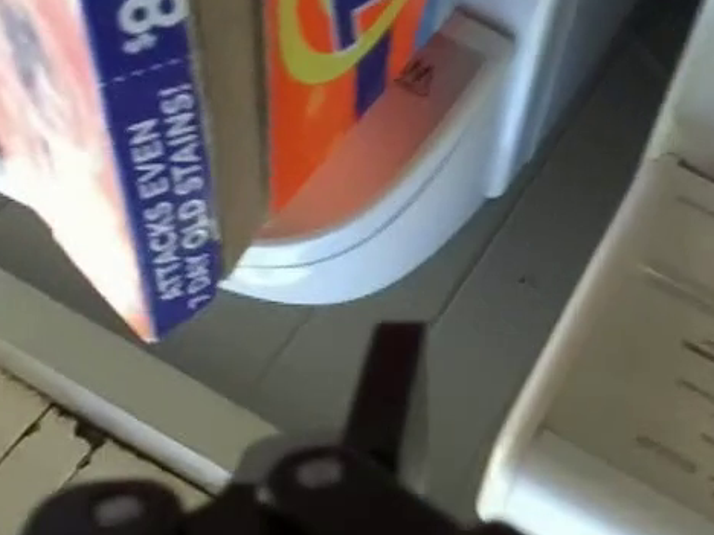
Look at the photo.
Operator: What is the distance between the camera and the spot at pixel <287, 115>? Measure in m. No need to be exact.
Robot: 0.42 m
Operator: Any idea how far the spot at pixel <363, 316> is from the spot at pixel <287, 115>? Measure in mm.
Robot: 441 mm
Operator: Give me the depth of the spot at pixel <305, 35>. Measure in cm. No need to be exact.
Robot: 41 cm
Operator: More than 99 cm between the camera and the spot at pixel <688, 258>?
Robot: no
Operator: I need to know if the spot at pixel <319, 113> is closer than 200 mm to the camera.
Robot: no
